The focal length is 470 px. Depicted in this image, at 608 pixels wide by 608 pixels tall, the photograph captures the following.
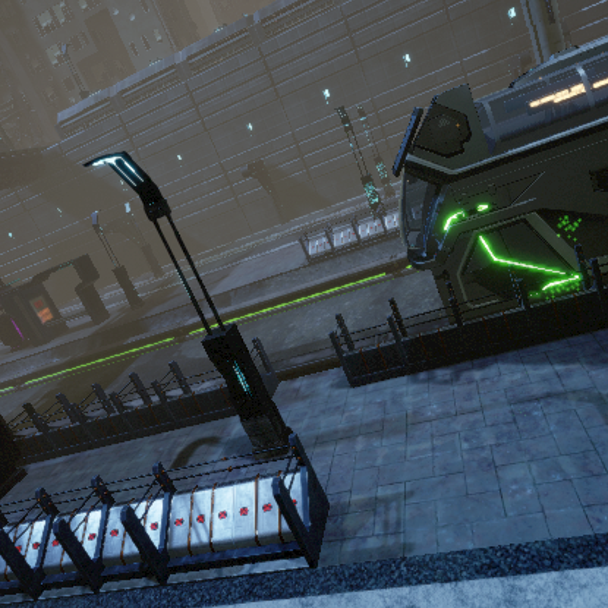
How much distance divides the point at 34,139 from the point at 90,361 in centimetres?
3845

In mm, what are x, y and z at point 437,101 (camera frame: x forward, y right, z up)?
(8764, 2597, 3946)

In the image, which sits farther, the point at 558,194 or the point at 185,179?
the point at 185,179

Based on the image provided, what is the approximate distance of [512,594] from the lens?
485cm

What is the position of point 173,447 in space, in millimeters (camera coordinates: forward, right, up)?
(10427, -2782, -3042)

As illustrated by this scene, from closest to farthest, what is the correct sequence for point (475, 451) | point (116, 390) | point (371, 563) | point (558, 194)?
point (371, 563), point (475, 451), point (558, 194), point (116, 390)

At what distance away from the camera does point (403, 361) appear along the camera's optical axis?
918cm

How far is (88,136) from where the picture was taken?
36.0 metres

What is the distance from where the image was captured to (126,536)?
294 inches

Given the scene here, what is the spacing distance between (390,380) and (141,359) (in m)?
14.9

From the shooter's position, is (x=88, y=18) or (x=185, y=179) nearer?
(x=185, y=179)

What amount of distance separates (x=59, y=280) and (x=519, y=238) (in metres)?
42.0

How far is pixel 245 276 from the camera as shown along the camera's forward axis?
23.4 metres

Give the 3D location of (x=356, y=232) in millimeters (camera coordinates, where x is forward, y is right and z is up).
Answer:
(19593, 2259, 3098)

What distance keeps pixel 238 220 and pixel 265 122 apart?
7739mm

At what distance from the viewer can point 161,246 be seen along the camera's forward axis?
3879 centimetres

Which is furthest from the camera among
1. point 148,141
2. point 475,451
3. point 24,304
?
point 148,141

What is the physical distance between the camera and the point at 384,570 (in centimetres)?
568

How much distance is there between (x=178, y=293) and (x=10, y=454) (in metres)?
14.7

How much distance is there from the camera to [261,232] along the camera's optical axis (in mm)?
35536

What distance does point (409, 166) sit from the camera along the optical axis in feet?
29.7

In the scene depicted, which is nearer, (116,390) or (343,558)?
(343,558)

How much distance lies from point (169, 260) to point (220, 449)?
31.7 metres
